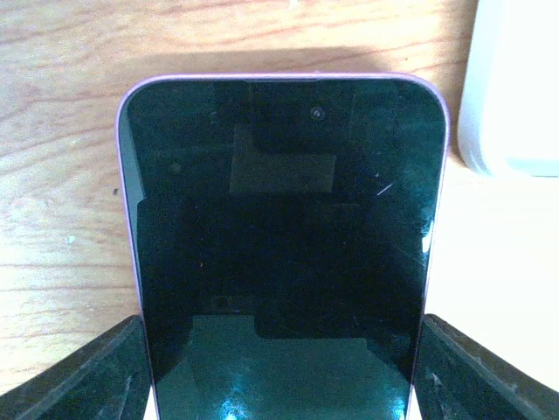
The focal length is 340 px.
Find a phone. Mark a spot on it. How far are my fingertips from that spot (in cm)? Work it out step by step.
Where the fingertips would meet: pixel (281, 336), depth ≈ 9.5 cm
Phone: pixel (279, 218), depth ≈ 7.8 cm
Ahead = object depth - fingertip depth = 7.8 - 9.5 = -1.7 cm
Right of the fingertips ≈ -0.1 cm
Down from the fingertips ≈ -3.3 cm
Distance = sqrt(ahead^2 + right^2 + down^2) = sqrt((-1.7)^2 + (-0.1)^2 + (-3.3)^2) = 3.7 cm
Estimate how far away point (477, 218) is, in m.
0.095
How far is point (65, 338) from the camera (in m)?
0.096
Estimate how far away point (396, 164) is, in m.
0.075
